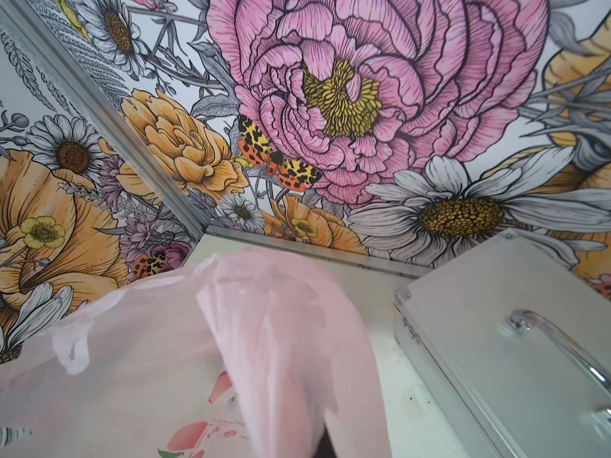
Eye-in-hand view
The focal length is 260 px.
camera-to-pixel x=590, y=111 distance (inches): 9.6
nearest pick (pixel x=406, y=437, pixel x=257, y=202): pixel x=406, y=437
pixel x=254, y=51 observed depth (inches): 12.6
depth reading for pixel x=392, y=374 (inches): 15.5
